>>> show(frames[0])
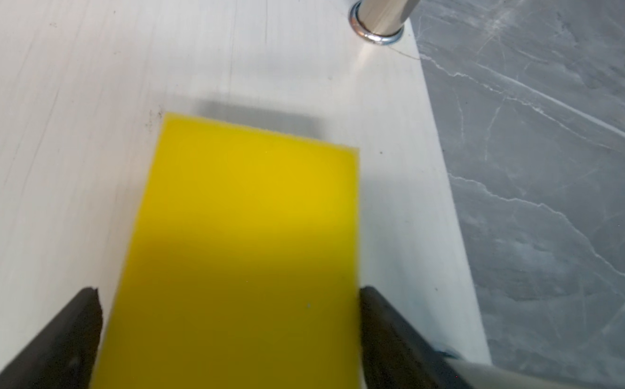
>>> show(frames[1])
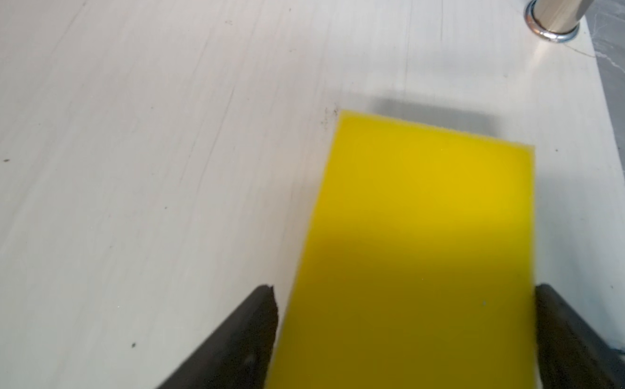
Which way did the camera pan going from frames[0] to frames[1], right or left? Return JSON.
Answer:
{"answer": "left"}
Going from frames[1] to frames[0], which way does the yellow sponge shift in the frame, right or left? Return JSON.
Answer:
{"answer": "left"}
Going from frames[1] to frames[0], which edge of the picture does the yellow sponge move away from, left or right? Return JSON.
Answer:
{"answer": "right"}
